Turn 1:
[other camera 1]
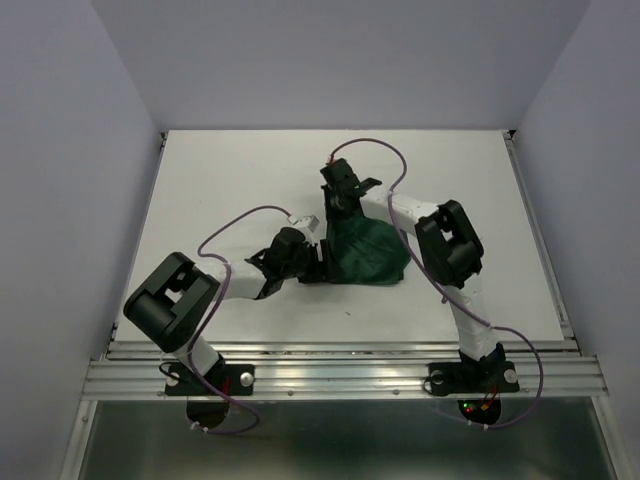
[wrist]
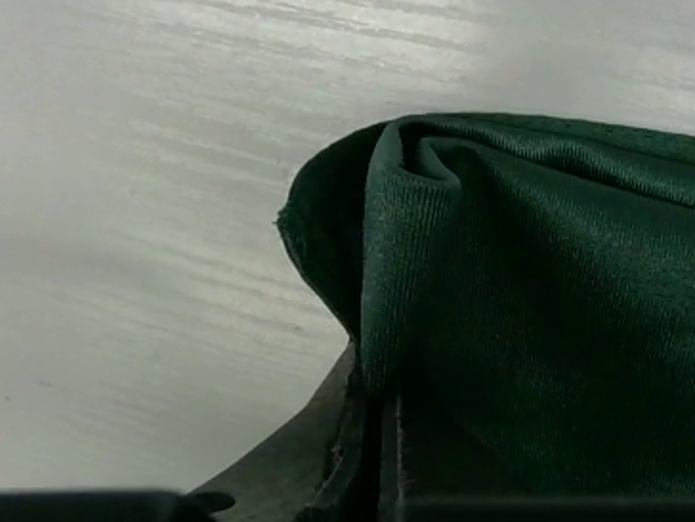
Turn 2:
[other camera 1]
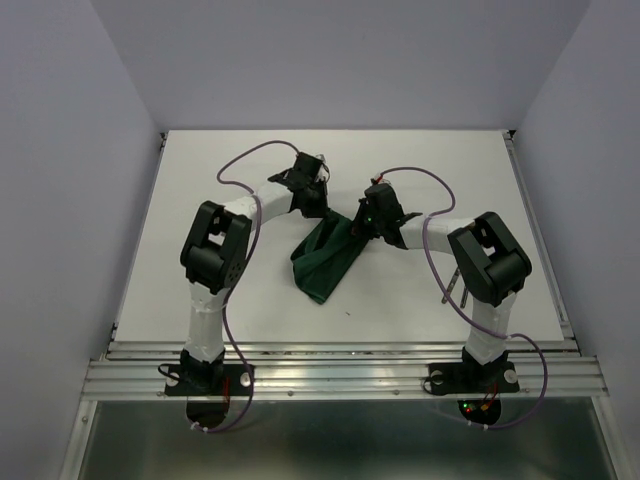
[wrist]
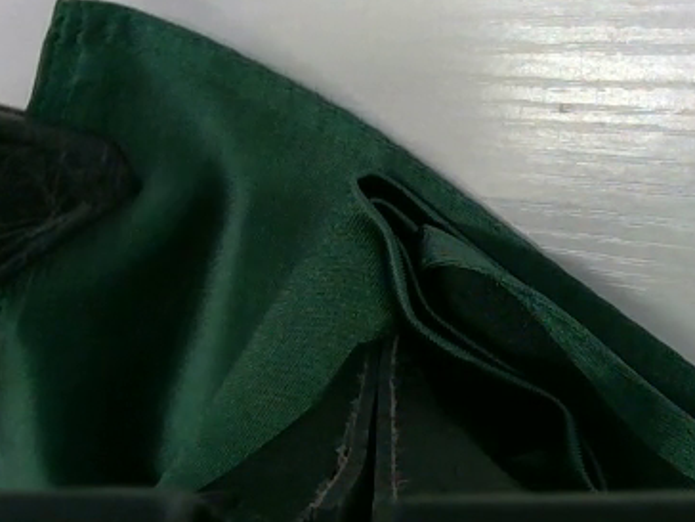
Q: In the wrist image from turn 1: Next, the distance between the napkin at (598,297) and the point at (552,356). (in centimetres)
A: 1.7
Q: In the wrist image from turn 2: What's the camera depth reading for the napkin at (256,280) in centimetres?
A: 16.4
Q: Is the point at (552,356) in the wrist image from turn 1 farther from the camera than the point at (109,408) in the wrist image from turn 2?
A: No
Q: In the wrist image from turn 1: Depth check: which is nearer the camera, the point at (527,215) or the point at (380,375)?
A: point at (380,375)
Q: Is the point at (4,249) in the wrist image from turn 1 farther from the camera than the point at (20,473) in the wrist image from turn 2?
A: No
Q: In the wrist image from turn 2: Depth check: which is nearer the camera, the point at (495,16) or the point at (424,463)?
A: point at (424,463)
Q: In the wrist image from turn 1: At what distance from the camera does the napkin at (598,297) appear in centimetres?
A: 14.2
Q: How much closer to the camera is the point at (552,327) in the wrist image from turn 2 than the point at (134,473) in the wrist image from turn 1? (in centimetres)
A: 5.8
